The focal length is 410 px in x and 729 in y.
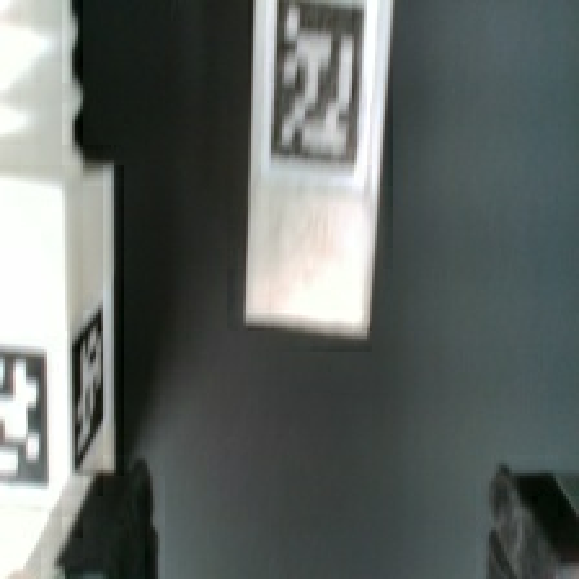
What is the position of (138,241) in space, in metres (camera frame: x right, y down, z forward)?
(-0.047, -0.007, 0.123)

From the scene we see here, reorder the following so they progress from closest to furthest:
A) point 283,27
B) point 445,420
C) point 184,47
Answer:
point 283,27 → point 184,47 → point 445,420

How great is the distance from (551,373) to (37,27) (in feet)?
0.53

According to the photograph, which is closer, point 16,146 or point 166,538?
point 16,146

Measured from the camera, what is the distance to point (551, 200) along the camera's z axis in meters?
0.13

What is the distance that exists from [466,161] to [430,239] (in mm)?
17

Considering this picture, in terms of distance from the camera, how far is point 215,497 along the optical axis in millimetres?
136

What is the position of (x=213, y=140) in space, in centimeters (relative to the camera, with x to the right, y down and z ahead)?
(-2.4, -2.4, 12.1)

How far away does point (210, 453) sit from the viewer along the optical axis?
13.4cm

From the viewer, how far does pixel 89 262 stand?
0.11 meters

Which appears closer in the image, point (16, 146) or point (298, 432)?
point (16, 146)

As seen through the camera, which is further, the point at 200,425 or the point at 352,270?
the point at 200,425

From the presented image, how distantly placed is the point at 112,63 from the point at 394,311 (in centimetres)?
9.4

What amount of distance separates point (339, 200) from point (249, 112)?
4.0 cm

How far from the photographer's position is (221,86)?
0.12 metres

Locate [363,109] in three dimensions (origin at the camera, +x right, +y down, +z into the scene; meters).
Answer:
(0.016, -0.022, 0.092)

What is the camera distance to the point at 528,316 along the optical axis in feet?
0.44

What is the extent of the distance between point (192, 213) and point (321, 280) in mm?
48

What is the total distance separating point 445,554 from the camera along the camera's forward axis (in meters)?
0.14

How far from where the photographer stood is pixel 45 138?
0.10 m

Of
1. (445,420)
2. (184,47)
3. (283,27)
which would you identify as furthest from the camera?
(445,420)

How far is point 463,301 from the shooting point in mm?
133

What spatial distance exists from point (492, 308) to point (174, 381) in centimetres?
10.4
